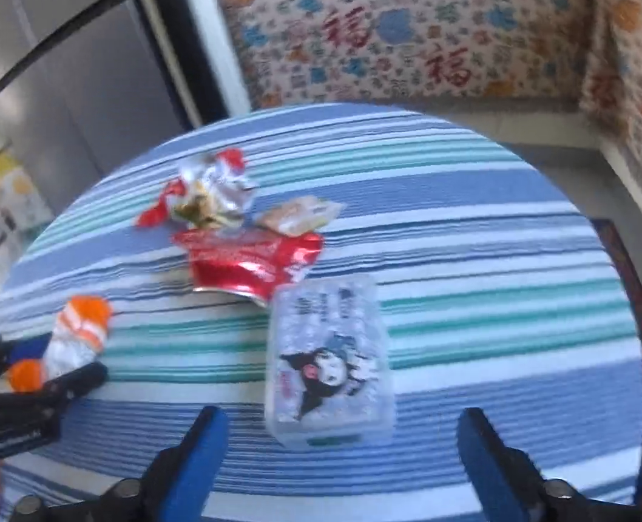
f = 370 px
Query: Can you measure the surface at 512,196 to the surface at 47,145? (in centimeters) Answer in JSON.
Result: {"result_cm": 149}
Query: how far away is the surface at 397,507 from the camera in this shot
(in centimeters) Answer in JSON.
Result: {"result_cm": 13}
Query: Assess if the surface at 512,196 is at a larger distance from the camera than the surface at 466,21. Answer in JSON.
Result: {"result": false}
Query: Based on this photo, what's the distance between the surface at 394,480 and the surface at 138,295? (in centimeters) Answer in JSON.
Result: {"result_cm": 22}
Query: I want the one farther from the camera, the surface at 138,295 or the surface at 383,502. Answer in JSON.
Result: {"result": "surface at 138,295"}
Query: Q: distance between the surface at 466,21 and the surface at 397,507? (in centimeters) Answer in JSON.
Result: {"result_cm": 92}
